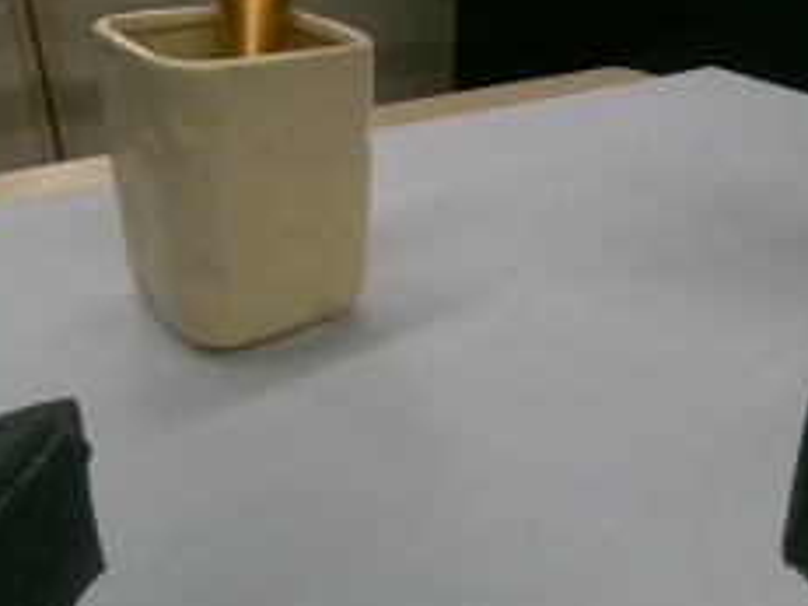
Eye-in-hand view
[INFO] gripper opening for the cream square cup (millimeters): 92
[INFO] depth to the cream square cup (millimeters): 241
